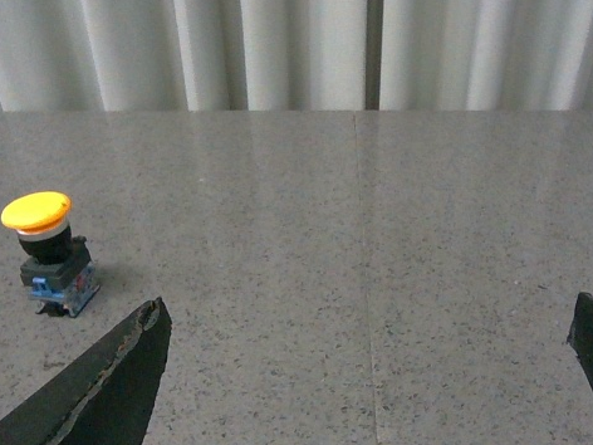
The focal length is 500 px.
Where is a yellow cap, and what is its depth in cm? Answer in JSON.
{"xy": [34, 213], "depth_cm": 29.4}
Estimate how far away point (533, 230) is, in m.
0.415
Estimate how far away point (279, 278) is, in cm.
36.3
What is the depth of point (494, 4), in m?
0.603
